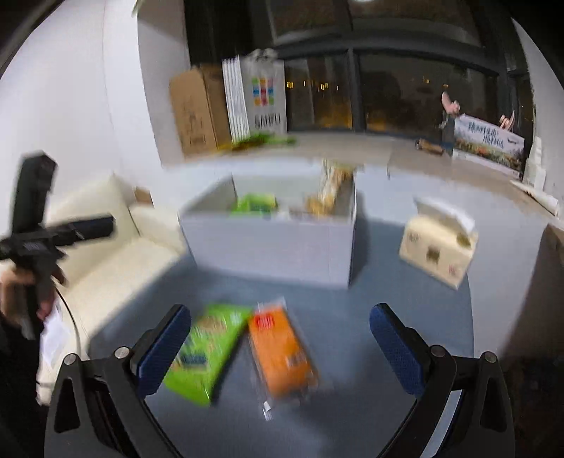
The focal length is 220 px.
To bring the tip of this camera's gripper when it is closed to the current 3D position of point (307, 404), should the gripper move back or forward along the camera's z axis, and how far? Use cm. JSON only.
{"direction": "forward", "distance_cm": 5.6}

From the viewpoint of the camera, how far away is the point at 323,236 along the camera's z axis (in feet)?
0.904

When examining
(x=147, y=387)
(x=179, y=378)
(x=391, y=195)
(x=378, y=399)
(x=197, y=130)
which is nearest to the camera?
(x=147, y=387)

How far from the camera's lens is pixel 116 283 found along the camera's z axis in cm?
77.6

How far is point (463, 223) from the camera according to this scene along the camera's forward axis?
0.226m

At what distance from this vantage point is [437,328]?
0.224 meters

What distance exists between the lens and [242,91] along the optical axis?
70.7 cm

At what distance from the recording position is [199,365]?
0.221 m

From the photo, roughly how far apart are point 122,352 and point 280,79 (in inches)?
44.78

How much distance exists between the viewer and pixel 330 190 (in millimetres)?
376

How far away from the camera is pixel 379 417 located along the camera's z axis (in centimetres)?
15.4

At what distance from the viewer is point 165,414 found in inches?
6.85

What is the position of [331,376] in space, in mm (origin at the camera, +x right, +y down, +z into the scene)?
(61, 152, 209)

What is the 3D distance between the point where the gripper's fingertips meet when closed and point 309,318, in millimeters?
172

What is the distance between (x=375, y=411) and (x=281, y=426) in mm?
102

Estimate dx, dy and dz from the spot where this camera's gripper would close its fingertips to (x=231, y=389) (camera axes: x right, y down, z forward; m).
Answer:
(-0.055, 0.133, 0.078)

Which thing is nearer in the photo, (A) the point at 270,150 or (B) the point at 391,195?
(B) the point at 391,195

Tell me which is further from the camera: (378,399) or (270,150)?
(270,150)

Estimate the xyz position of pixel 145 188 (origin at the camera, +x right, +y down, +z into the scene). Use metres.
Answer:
(-0.753, -0.317, 1.043)

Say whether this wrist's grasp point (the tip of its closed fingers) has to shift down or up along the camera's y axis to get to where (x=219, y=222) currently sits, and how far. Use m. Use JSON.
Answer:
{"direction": "up", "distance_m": 0.068}

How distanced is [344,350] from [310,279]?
125 millimetres

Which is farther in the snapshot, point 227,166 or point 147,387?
point 227,166

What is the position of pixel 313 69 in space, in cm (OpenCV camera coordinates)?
(16.9, -82.6, 76.9)

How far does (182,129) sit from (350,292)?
3.130 feet

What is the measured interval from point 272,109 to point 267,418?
107.9 centimetres

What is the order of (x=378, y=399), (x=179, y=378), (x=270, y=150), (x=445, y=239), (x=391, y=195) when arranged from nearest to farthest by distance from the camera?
(x=378, y=399) → (x=179, y=378) → (x=445, y=239) → (x=391, y=195) → (x=270, y=150)

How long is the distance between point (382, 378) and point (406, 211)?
1.197 ft
